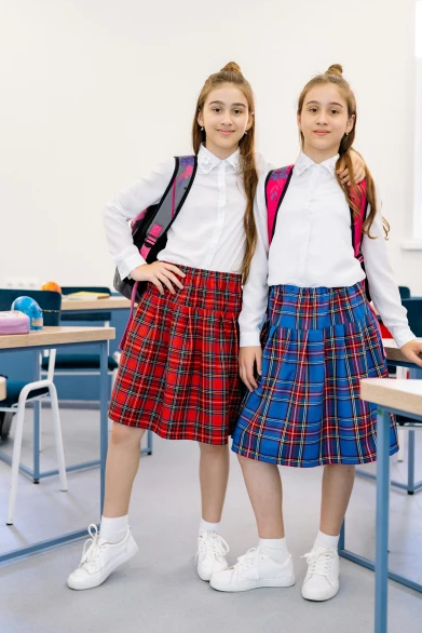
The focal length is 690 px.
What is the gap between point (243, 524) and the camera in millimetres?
2355

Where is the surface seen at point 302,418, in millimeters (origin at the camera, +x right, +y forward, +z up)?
(222, 1683, -247)

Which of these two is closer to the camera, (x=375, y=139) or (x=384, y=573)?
(x=384, y=573)

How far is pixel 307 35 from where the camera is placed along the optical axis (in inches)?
171

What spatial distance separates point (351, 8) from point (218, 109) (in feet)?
9.81

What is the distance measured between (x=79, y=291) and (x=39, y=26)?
1.87 meters

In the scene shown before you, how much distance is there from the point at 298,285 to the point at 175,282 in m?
0.32

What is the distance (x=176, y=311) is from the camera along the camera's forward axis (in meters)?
1.80

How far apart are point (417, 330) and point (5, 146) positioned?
3.15 metres

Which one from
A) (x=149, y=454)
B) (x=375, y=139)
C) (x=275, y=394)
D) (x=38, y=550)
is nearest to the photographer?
(x=275, y=394)

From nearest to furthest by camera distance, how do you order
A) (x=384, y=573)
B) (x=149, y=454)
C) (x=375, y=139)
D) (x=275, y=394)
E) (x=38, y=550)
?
(x=384, y=573)
(x=275, y=394)
(x=38, y=550)
(x=149, y=454)
(x=375, y=139)

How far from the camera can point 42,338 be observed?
1908mm

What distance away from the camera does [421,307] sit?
2.48 m

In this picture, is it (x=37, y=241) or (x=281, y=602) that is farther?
(x=37, y=241)

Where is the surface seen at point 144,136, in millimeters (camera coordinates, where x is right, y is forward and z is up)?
(-439, 4468, 1178)

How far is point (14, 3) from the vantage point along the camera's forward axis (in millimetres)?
4417

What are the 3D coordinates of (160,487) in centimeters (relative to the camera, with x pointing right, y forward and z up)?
(-20, 278, -68)

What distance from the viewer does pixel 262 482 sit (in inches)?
70.4

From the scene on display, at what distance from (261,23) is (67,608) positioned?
3.75m

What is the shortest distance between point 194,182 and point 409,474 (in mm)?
1576

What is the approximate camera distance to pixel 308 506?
255 centimetres

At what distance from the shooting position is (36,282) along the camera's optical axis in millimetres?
4585
